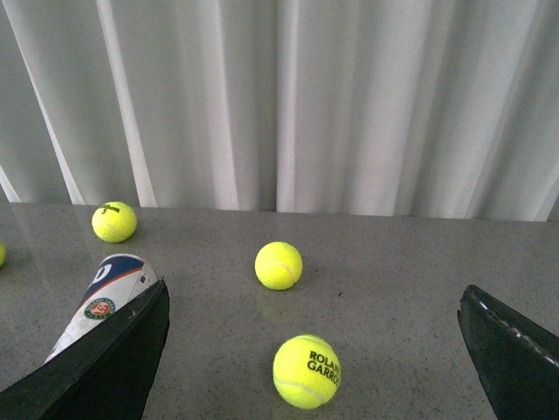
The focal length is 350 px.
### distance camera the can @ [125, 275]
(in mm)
roughly 424 millimetres

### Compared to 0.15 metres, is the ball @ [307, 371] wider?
no

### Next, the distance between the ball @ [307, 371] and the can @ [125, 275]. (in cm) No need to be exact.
roughly 25 centimetres

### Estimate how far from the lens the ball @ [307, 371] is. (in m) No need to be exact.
roughly 0.32 metres

